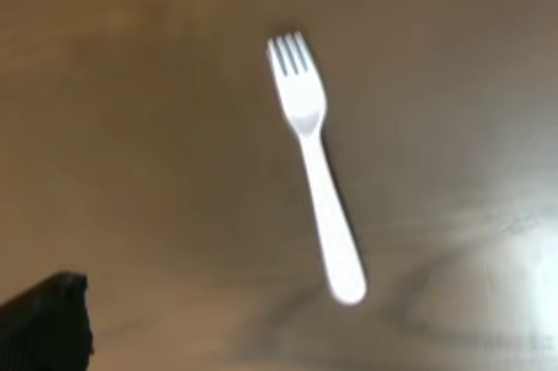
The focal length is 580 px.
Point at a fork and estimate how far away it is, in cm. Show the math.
Location: (287, 52)
Opposite edges: (286, 36), (356, 301)
Span in pixels = sqrt((356 - 286)**2 + (301 - 36)**2) = 274 px
Physical span ~ 15.8 cm
Distance from the camera = focal length * physical span / span in pixels = 580 * 15.8 / 274 = 33.4 cm
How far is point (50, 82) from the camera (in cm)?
36.7
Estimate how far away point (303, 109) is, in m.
0.321
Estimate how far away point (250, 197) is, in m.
0.345
